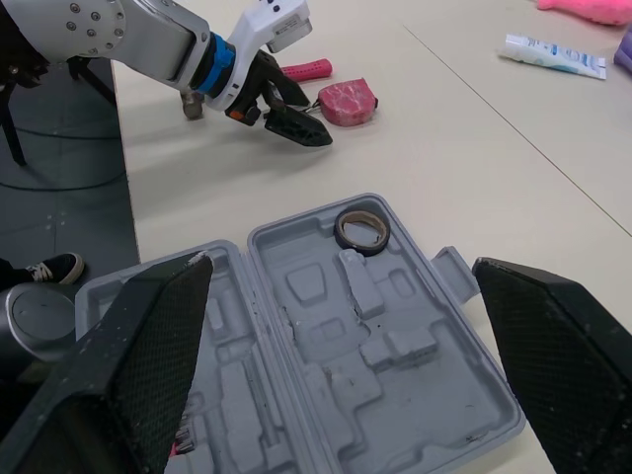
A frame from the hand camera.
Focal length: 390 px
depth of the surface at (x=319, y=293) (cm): 28.4
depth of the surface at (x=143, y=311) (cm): 6.6
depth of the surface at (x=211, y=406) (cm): 23.7
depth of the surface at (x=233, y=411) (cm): 22.9
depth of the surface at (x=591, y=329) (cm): 6.3
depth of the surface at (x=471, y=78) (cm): 46.5
